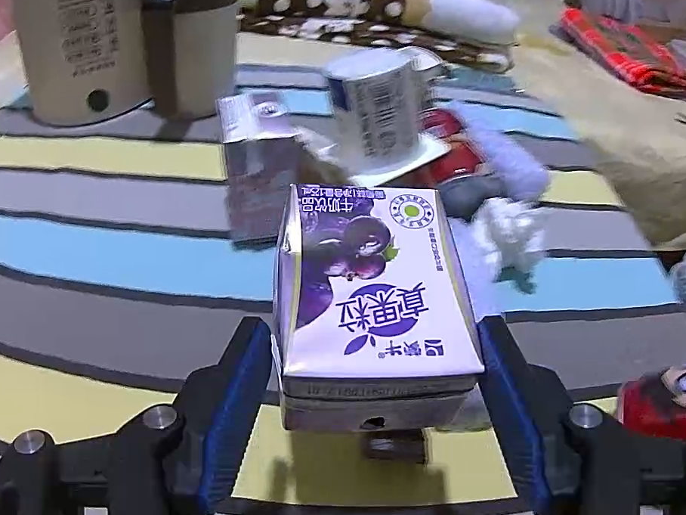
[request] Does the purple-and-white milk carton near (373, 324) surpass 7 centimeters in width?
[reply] No.
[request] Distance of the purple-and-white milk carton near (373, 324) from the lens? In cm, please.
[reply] 11.2 centimeters.
